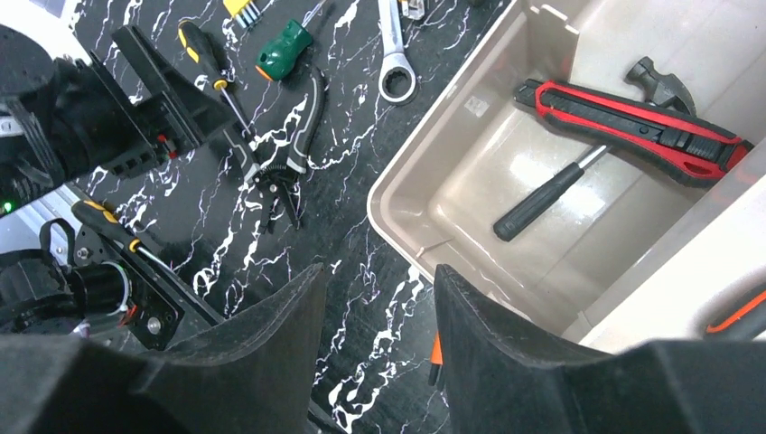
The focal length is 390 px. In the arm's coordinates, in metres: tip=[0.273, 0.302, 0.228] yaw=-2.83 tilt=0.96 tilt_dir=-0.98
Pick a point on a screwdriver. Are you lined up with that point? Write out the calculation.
Screwdriver: at (283, 49)
Spot straight below the gripper: (452, 249)
Offset right in the image: about -0.160 m
Offset up in the image: about 0.189 m
Image right, in the arm's axes = (cos(yaw), sin(yaw)) = (cos(-2.83), sin(-2.83)) = (-0.952, -0.307)
Image up, in the arm's axes = (-sin(yaw), cos(yaw)) = (0.307, -0.952)
Move = offset right * image right + offset up * image up = -0.160 * (-0.952, -0.307) + 0.189 * (0.307, -0.952) = (0.210, -0.131) m
New position = tip + move = (0.273, 0.302) + (0.210, -0.131) = (0.483, 0.171) m
Distance to move = sqrt(0.210^2 + (-0.131)^2) = 0.248 m
Lined up (within 0.02 m)? 0.248 >= 0.02, so no
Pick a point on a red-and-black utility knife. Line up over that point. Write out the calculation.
Red-and-black utility knife: at (693, 149)
Spot straight below the gripper: (452, 249)
Offset right in the image: about 0.160 m
Offset up in the image: about 0.066 m
Image right, in the arm's axes = (cos(yaw), sin(yaw)) = (cos(-2.83), sin(-2.83)) = (-0.952, -0.307)
Image up, in the arm's axes = (-sin(yaw), cos(yaw)) = (0.307, -0.952)
Move = offset right * image right + offset up * image up = 0.160 * (-0.952, -0.307) + 0.066 * (0.307, -0.952) = (-0.132, -0.112) m
New position = tip + move = (0.273, 0.302) + (-0.132, -0.112) = (0.141, 0.190) m
Distance to move = sqrt((-0.132)^2 + (-0.112)^2) = 0.173 m
Lined up before moving (within 0.02 m)? 0.173 >= 0.02, so no
